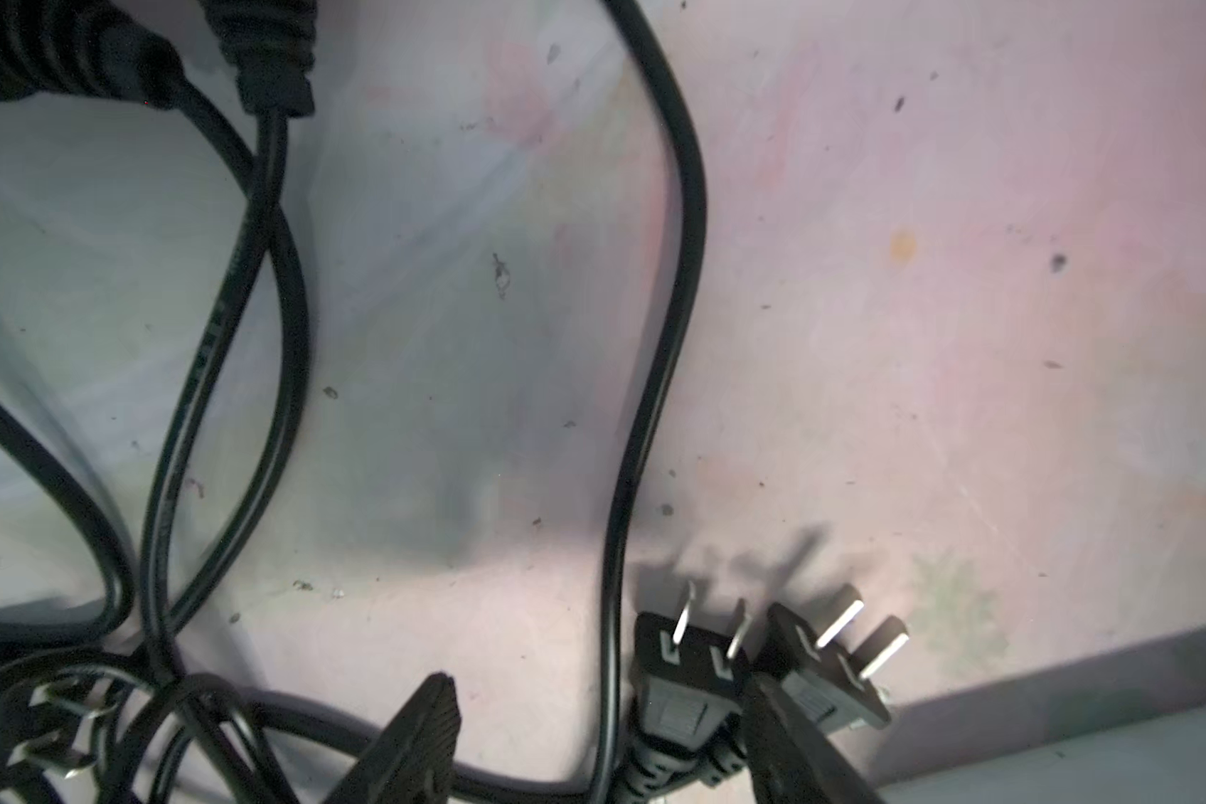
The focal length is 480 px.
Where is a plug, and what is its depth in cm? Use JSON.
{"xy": [823, 674], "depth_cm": 10.9}
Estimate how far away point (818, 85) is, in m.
0.091
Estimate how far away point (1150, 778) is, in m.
0.115
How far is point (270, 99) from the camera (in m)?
0.082
